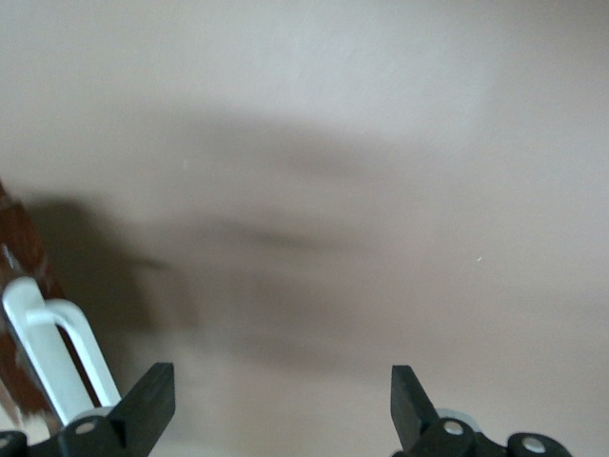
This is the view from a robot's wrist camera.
sensor-to-point at x=183, y=83 distance (centimetres) = 35.3
camera range to the point at x=225, y=178 (centimetres) = 38.6
spatial distance the point at x=28, y=289 to the point at x=23, y=319 (centimetres) = 2.2
far object the point at x=23, y=319 vs the point at x=383, y=183 = point at x=383, y=183
